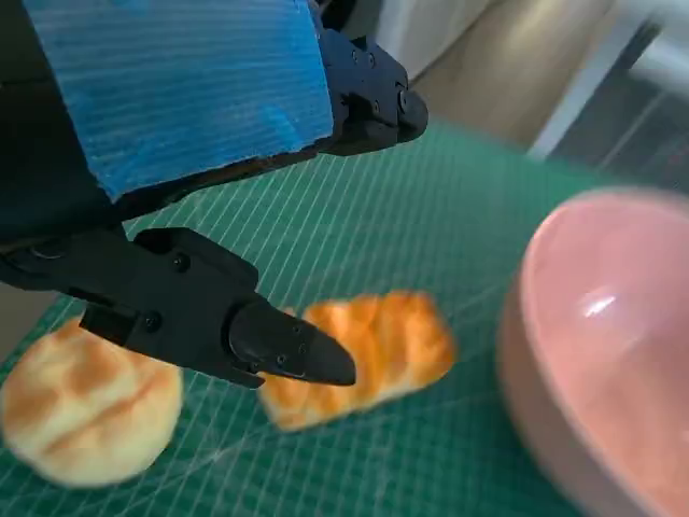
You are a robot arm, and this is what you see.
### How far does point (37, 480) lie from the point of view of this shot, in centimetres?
Approximately 19.9 centimetres.

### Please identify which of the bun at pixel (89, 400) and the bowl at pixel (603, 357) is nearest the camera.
The bun.

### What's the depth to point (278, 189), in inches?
Approximately 13.3 inches.

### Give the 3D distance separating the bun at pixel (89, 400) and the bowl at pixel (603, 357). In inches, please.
Approximately 11.7 inches.

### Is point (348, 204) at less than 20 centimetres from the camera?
No.

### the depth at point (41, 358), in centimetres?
Approximately 17.9 centimetres.

